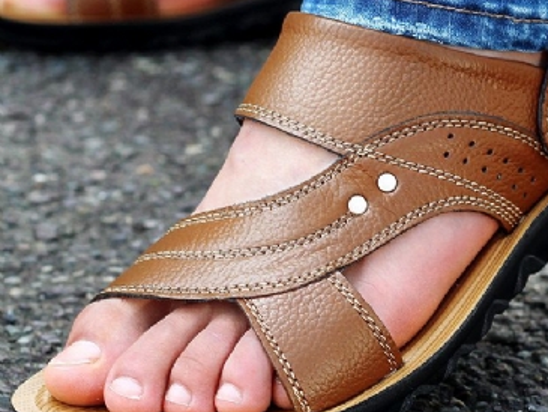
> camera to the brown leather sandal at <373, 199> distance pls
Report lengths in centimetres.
Close to 62.3 centimetres.
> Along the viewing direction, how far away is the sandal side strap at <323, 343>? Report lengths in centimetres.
Somewhere near 60.2 centimetres.
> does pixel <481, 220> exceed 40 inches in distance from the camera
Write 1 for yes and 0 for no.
0
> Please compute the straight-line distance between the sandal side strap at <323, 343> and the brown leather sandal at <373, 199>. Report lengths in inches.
2.1 inches or so.
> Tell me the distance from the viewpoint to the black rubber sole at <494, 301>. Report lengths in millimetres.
Roughly 644 millimetres.
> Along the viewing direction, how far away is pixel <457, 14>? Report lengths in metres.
It's 0.639 metres away.
